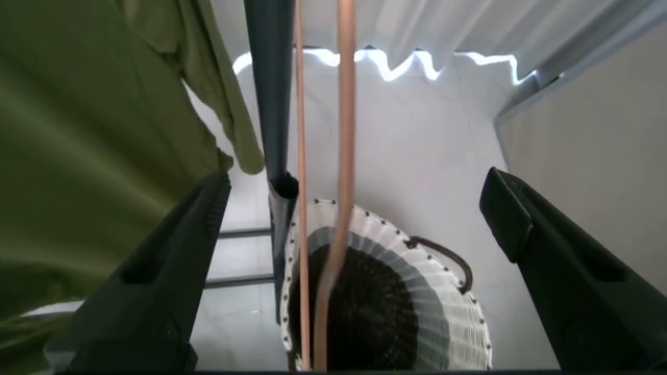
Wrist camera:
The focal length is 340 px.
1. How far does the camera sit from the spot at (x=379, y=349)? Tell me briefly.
39.6 inches, roughly.
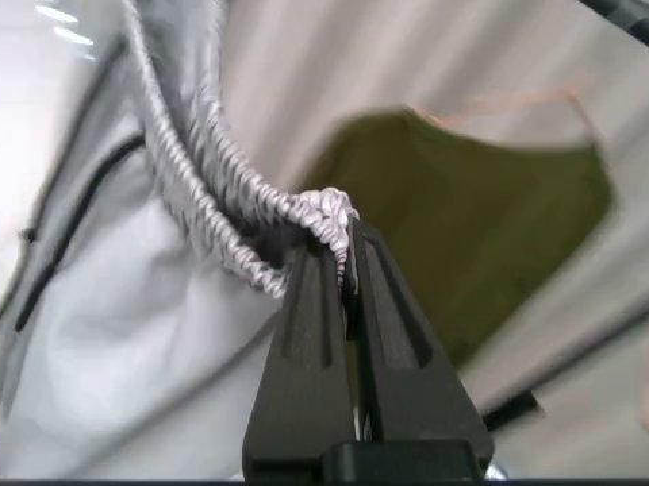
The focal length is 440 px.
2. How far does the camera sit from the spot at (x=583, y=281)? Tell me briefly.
45.0 inches, roughly.
